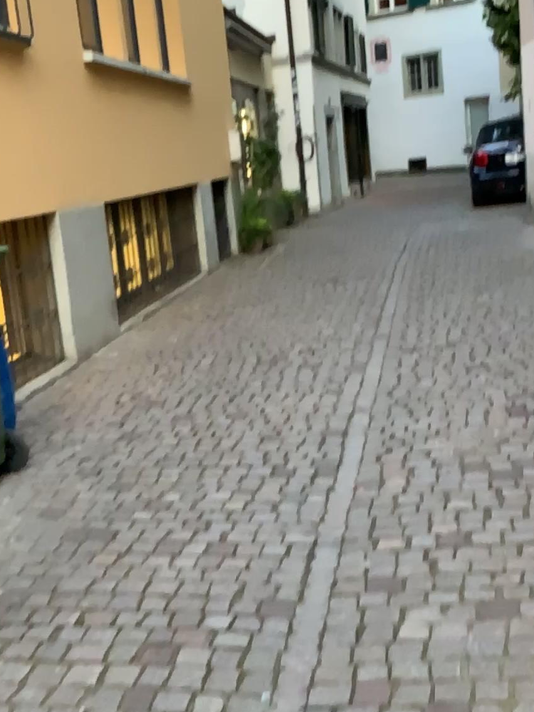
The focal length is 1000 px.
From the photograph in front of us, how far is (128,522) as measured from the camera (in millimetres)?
3731

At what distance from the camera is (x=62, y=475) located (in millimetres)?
4325

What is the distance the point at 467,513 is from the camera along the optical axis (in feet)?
11.6

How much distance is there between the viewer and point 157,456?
14.8ft

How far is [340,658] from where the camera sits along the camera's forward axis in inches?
105

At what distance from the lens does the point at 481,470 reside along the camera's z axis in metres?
3.95

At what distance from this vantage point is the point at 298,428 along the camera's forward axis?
4778mm

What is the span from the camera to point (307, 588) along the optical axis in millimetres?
3103
